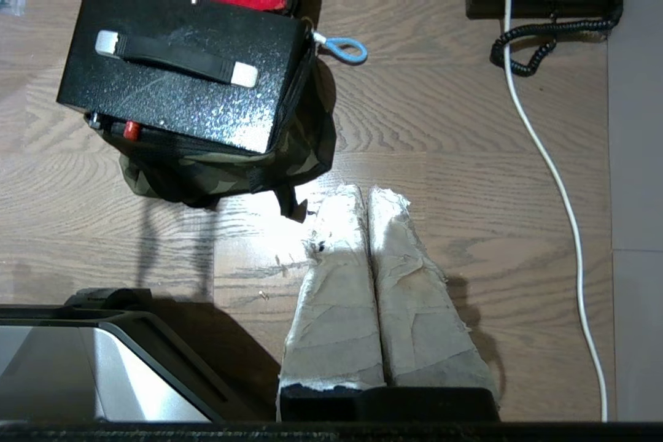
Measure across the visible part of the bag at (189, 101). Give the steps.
Real span ≈ 35.4 cm
Opposite edges: (62, 78), (334, 128)
Span in the image = √((334 − 62)² + (128 − 78)²) = 277 px
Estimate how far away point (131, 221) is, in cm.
62.0
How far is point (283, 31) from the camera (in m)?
0.46
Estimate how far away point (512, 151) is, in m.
0.60
